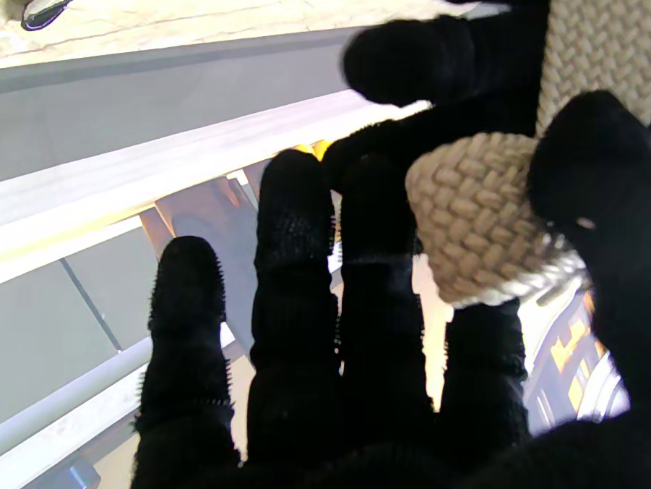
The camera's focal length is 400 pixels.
| d_depth(point x=294, y=40, point x=268, y=430) | 17 in |
| point x=191, y=186 depth | 16 in |
| point x=56, y=349 z distance from camera | 12 in |
| closer to viewer point x=232, y=234 vs point x=55, y=385 | Point x=55, y=385 |
| point-to-point distance point x=292, y=54–point x=56, y=349 | 16 in |
| point x=55, y=385 → point x=268, y=430 length | 12 in |
| point x=292, y=54 distance from lens | 20 in |
